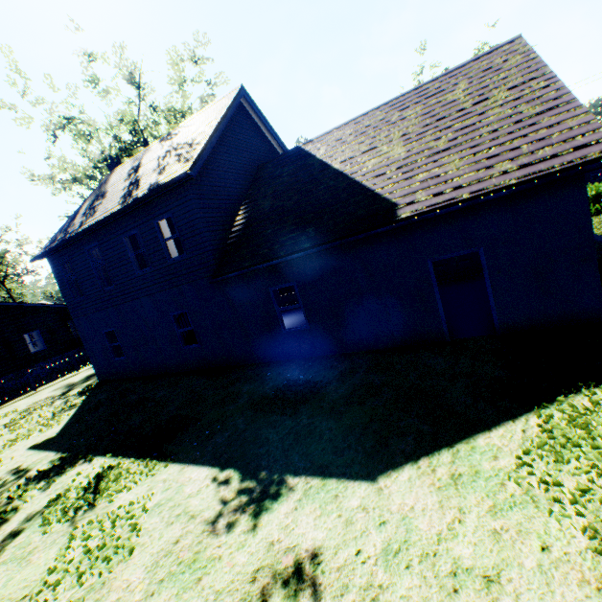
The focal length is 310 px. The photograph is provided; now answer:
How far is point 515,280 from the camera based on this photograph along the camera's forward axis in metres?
7.19

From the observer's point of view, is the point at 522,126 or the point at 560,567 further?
the point at 522,126

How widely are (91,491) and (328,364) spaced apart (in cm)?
615

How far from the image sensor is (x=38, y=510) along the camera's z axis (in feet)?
20.4

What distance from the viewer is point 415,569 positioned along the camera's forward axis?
3149 millimetres

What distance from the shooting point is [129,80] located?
2318 cm

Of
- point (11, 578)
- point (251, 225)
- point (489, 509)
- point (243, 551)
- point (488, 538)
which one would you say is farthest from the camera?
point (251, 225)

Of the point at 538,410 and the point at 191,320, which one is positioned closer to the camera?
the point at 538,410

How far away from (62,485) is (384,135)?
13.1 metres

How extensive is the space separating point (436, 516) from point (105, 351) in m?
16.2

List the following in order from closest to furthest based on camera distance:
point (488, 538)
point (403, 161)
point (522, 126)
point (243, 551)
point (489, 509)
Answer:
point (488, 538), point (489, 509), point (243, 551), point (522, 126), point (403, 161)

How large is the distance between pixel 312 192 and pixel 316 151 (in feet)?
9.14

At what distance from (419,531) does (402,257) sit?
6.10 meters

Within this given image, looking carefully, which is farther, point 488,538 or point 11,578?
point 11,578

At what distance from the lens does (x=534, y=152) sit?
6.68 m

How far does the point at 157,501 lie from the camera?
5384 millimetres

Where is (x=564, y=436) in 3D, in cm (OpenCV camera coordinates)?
(353, 182, 413)

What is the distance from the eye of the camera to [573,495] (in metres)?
3.37

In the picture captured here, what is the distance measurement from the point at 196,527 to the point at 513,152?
31.5ft

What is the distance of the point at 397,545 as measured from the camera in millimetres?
3434

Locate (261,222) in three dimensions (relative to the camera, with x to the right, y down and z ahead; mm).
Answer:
(-1455, -2863, 11183)

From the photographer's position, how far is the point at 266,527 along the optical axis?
419cm

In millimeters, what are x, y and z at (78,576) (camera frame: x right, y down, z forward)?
(-3072, 3794, 4253)
